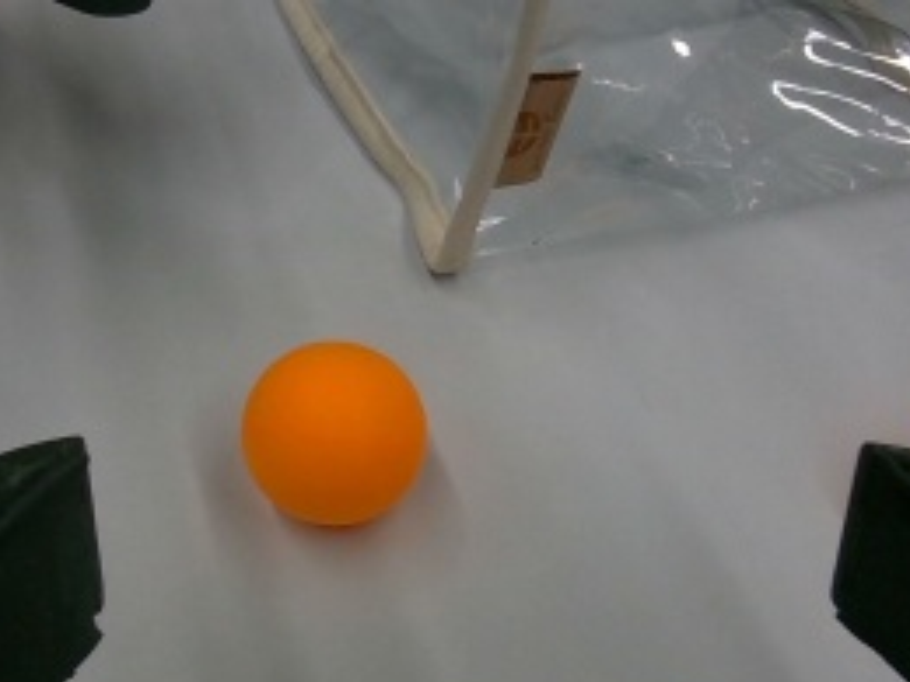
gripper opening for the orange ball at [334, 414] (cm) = 3.8
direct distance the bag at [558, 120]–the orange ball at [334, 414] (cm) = 10.1
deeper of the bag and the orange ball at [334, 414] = bag
